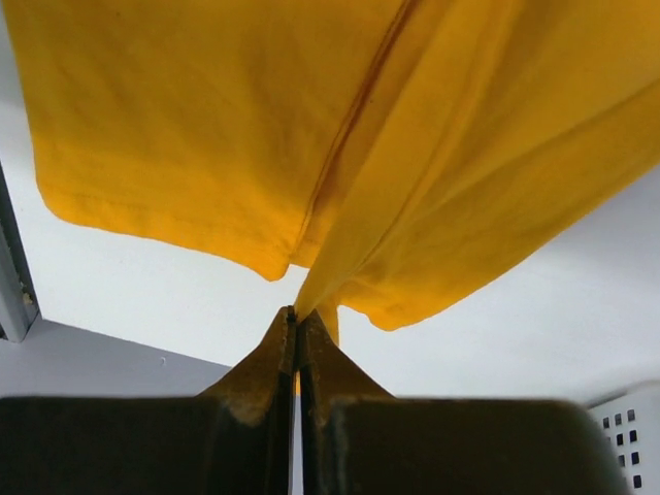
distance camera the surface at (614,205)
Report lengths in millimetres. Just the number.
183
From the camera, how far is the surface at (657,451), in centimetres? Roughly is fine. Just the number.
27
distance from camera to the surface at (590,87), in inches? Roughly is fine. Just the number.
5
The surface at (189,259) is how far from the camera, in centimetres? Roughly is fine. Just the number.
24
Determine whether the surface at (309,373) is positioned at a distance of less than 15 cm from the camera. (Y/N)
Y
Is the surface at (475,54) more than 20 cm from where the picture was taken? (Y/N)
N
